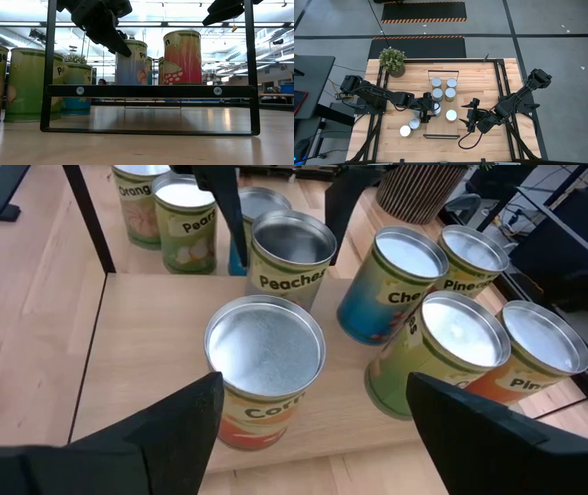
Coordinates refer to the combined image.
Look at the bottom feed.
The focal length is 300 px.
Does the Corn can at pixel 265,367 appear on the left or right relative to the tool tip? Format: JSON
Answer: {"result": "left"}
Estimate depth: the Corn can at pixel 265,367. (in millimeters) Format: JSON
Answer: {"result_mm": 162}
